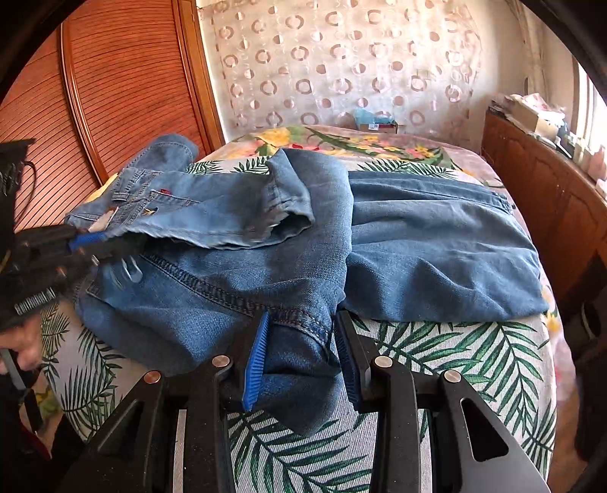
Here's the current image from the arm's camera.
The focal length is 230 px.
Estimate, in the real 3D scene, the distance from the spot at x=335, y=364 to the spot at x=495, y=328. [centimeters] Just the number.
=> 13.4
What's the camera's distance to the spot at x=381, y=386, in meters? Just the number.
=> 0.064
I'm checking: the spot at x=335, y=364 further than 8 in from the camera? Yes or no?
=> No
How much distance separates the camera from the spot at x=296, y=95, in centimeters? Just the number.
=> 162.7
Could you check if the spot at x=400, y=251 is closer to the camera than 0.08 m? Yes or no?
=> No
